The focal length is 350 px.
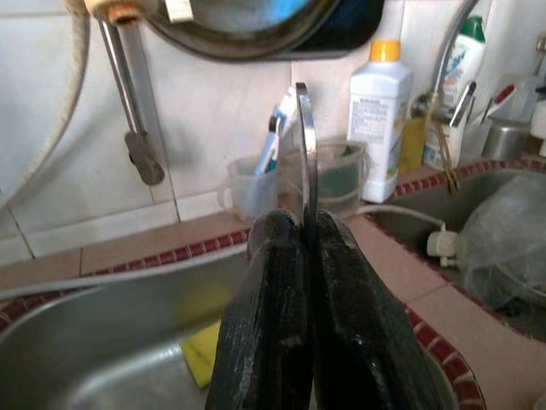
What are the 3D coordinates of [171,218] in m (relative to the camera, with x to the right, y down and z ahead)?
(-0.152, 0.022, 0.502)

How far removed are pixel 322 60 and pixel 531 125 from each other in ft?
1.480

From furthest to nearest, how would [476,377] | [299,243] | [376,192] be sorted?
[376,192] > [476,377] > [299,243]

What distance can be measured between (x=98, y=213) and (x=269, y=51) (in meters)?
0.302

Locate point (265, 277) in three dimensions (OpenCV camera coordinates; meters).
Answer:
(-0.002, 0.014, 0.067)

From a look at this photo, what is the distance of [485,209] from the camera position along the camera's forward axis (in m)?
0.612

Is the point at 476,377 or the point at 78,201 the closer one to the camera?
the point at 476,377

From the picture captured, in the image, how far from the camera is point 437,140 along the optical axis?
1.992 feet

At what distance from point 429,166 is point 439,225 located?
11.0cm

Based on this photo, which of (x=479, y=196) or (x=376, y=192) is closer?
(x=376, y=192)

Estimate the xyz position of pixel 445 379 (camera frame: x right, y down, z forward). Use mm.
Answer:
(150, 155, 298)

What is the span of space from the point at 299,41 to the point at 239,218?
249 mm

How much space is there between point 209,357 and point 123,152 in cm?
29.3

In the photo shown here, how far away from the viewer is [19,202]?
1.329ft

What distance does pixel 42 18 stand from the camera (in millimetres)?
346

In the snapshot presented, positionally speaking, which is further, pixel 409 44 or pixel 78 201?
pixel 409 44

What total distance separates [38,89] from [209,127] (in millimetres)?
194

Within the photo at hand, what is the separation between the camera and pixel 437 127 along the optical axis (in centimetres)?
59.3

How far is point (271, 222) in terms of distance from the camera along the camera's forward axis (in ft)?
0.319

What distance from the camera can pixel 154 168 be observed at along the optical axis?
38.8 centimetres

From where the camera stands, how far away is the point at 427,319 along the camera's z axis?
1.118 ft

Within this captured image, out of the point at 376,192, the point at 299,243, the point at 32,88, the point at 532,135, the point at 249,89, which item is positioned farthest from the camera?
the point at 532,135

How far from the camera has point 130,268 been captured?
16.73 inches
